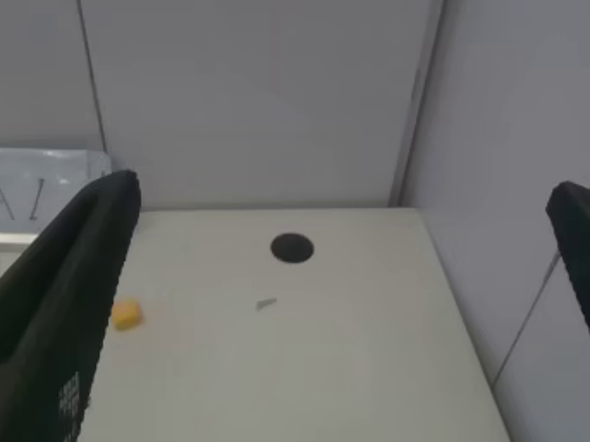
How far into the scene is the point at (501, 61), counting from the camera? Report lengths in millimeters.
581 mm.

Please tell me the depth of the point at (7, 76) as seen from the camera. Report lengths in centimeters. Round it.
66 cm.

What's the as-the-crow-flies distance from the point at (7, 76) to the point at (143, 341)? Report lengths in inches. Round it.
14 in.

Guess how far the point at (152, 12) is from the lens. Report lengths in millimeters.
631 mm.

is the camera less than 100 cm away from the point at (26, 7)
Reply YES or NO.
YES.

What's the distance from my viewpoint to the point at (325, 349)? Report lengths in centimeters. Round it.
64 cm.

